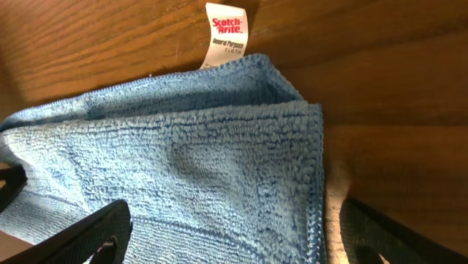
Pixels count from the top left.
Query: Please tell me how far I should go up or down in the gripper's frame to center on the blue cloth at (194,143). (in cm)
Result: Looks like 2cm up.
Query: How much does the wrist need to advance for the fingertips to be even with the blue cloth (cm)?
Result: The blue cloth is 2cm ahead.
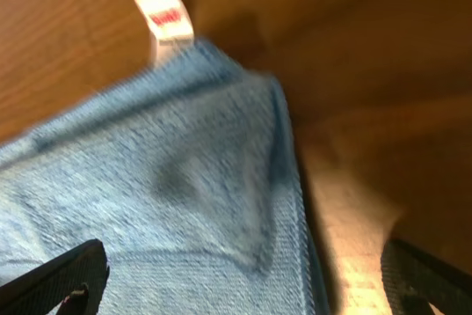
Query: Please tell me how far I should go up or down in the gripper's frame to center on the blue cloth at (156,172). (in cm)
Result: Looks like 1cm up.
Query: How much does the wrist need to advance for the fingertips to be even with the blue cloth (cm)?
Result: The blue cloth is 4cm ahead.
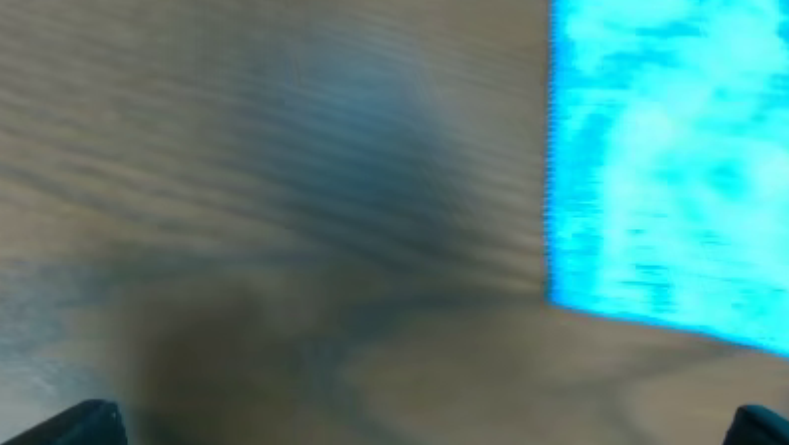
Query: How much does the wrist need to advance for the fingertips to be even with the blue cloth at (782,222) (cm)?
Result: The blue cloth is 20cm ahead.
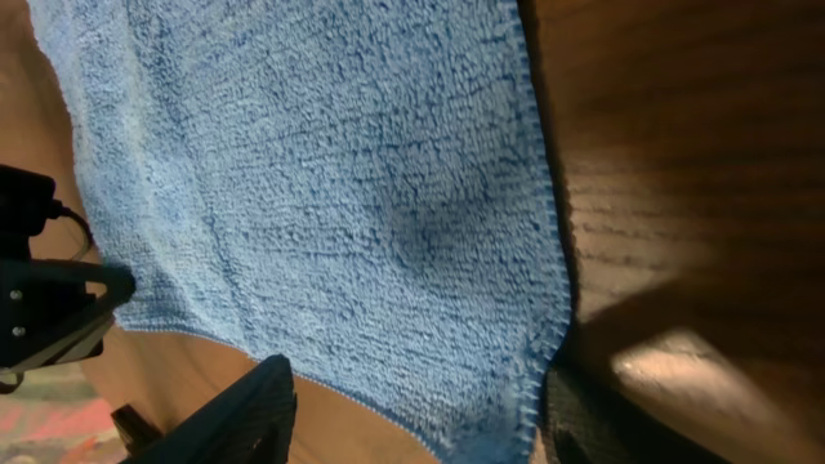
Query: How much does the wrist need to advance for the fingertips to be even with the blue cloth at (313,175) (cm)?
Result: The blue cloth is 5cm ahead.
